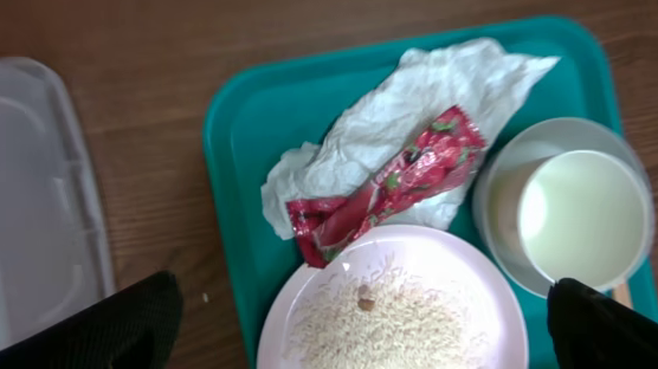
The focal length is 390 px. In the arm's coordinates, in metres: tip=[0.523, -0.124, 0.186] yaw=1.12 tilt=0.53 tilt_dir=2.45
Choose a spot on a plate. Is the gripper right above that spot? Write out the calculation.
Plate: at (434, 257)
Going straight down, the gripper lands at: (331, 223)
Error right in the image ≈ 0.075 m
Error up in the image ≈ -0.026 m
Image right, in the arm's axes = (cos(yaw), sin(yaw)) = (cos(1.12), sin(1.12)) = (0.436, 0.900)
Image up, in the arm's axes = (-sin(yaw), cos(yaw)) = (-0.900, 0.436)
Move = error right × image right + error up × image up = 0.075 × (0.436, 0.900) + (-0.026) × (-0.900, 0.436) = (0.056, 0.056) m
Goal = tip + move = (0.523, -0.124) + (0.056, 0.056) = (0.579, -0.068) m
Length of the move = √(0.056² + 0.056²) = 0.079 m
Lined up (within 0.02 m)? 0.079 ≥ 0.02, so no
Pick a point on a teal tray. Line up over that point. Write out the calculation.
Teal tray: at (277, 107)
Going straight down, the gripper lands at: (331, 223)
Error right in the image ≈ -0.039 m
Error up in the image ≈ 0.080 m
Image right, in the arm's axes = (cos(yaw), sin(yaw)) = (cos(1.12), sin(1.12)) = (0.436, 0.900)
Image up, in the arm's axes = (-sin(yaw), cos(yaw)) = (-0.900, 0.436)
Move = error right × image right + error up × image up = -0.039 × (0.436, 0.900) + 0.080 × (-0.900, 0.436) = (-0.089, 0.000) m
Goal = tip + move = (0.523, -0.124) + (-0.089, 0.000) = (0.434, -0.124) m
Length of the move = √((-0.089)² + 0.000²) = 0.089 m
Lined up before the move (within 0.02 m)? 0.089 ≥ 0.02, so no
